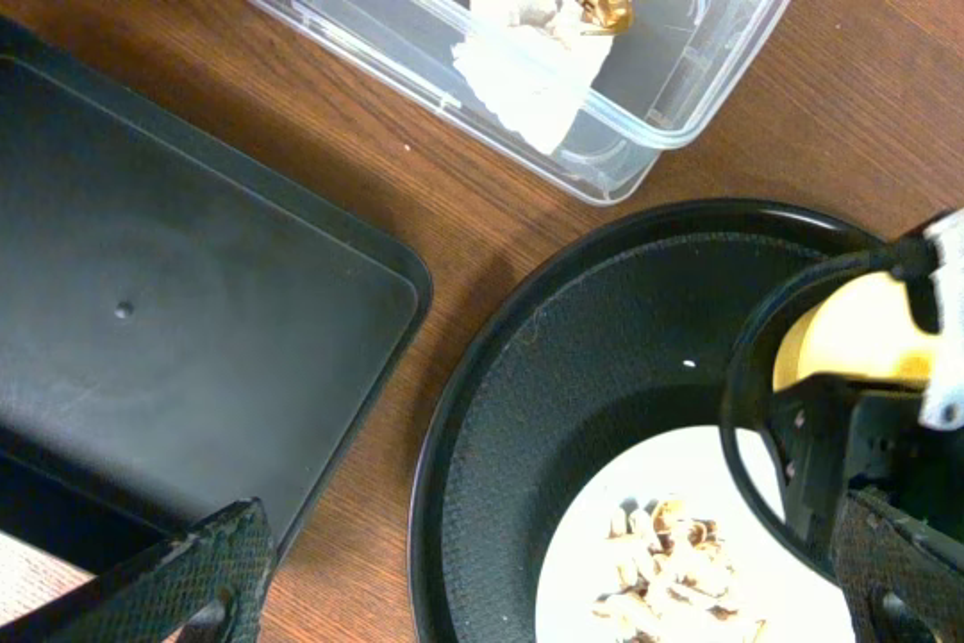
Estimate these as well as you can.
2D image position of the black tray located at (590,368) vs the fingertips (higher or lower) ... higher
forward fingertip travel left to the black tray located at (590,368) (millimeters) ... 207
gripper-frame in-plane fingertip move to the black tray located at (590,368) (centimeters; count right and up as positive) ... (1.8, -9.2)
